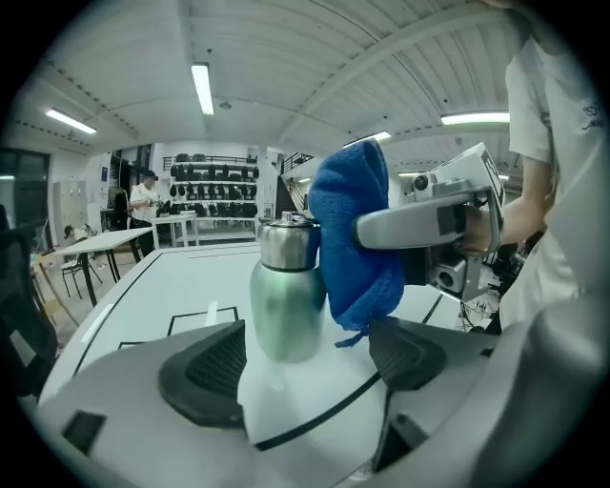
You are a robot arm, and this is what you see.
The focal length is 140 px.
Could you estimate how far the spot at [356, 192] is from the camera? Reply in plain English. Its depth is about 10.7cm.
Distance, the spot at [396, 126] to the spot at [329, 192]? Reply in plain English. Roughly 345.6cm in a straight line.
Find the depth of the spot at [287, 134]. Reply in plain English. Its depth is about 284.3cm.
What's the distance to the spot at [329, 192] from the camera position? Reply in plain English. It's roughly 11.3cm from the lens.
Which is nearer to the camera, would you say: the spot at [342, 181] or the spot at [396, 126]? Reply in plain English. Closer: the spot at [342, 181]
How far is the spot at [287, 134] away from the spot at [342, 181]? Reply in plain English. I get 377.2cm.
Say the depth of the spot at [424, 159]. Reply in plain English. Around 287.4cm.
